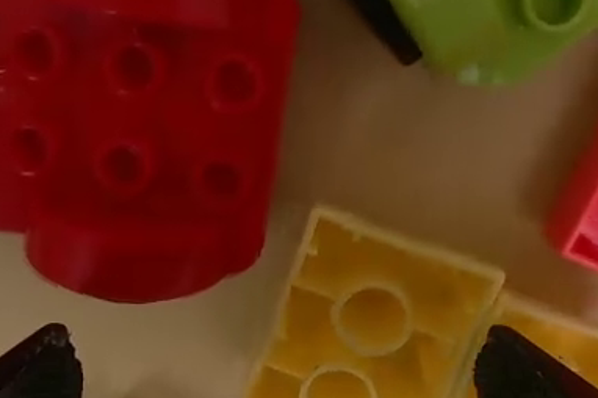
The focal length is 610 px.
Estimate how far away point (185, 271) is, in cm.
9.5
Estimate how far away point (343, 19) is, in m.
0.114
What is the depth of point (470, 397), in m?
0.105
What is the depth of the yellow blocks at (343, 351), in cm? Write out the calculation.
True size ≈ 3.2 cm
Opposite edges: (276, 326), (450, 392)
Size in the image = √((450 − 276)² + (392 − 326)²) = 186 px
Depth = focal length × true size ÷ size in the image = 610 × 3.2 ÷ 186 = 10.5 cm
